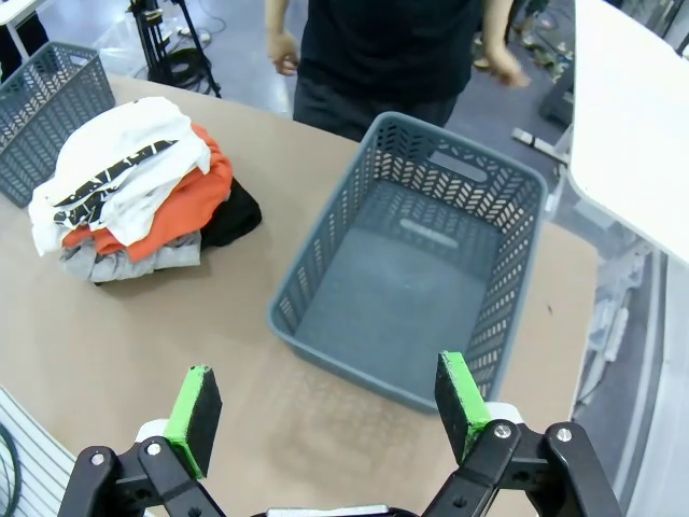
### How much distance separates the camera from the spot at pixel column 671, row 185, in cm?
63.2

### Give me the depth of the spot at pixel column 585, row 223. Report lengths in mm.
1610

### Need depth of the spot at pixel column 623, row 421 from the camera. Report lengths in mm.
1244

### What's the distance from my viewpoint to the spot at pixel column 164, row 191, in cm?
38.5

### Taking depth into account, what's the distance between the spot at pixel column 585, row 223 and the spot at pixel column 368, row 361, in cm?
163.8

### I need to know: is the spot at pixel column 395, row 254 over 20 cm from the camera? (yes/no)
yes

